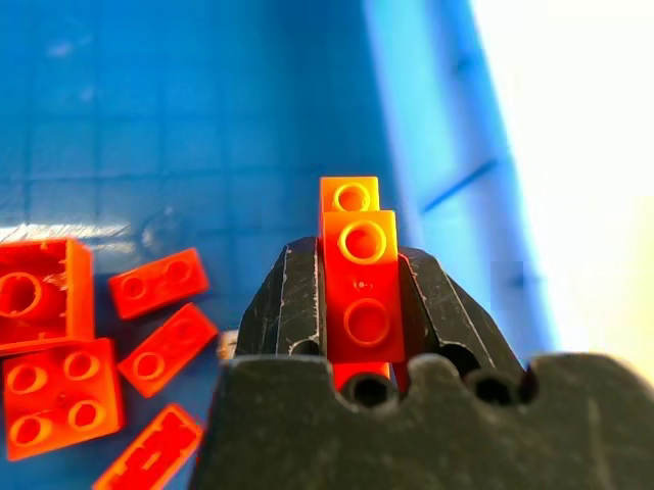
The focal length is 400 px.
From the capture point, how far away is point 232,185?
0.182m

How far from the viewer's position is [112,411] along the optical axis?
0.134 metres

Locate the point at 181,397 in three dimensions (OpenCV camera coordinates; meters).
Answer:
(-0.052, 0.057, 0.150)

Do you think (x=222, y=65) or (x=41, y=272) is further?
(x=222, y=65)

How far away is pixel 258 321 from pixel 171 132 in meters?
0.142

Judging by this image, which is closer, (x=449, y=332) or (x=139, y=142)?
(x=449, y=332)

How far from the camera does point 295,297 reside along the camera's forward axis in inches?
3.01

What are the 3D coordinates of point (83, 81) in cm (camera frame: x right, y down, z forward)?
(-10.9, -7.5, 18.3)

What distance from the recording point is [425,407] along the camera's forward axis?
5.6cm

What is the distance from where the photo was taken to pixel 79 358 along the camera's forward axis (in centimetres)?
13.7

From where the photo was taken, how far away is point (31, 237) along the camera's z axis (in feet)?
0.525

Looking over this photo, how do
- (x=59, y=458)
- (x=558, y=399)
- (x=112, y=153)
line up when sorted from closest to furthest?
(x=558, y=399) < (x=59, y=458) < (x=112, y=153)

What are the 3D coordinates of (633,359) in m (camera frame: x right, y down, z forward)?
(0.137, 0.051, 0.175)

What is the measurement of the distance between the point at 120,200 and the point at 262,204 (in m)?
0.061

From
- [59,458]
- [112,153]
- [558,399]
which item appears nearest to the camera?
[558,399]

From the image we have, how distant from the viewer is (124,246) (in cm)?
16.7

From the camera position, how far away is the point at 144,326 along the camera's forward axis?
0.156 metres

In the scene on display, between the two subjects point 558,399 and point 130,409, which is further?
point 130,409

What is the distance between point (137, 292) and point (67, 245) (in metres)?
0.031

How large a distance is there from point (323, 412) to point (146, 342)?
111 mm

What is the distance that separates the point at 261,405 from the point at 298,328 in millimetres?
15

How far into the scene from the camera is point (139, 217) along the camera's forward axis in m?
0.172
